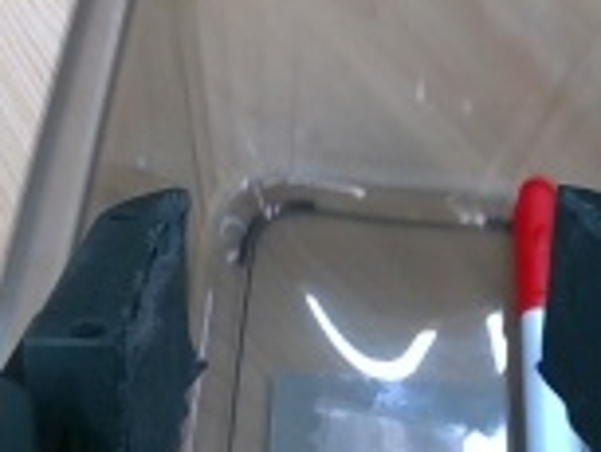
depth from camera for the point at (363, 92)
26.5 cm
Taking depth into account, what's the distance between the point at (489, 316) and the point at (174, 64)?
13.2 cm
For the log: distance between the point at (363, 92) and the point at (186, 76)?
6.8 cm
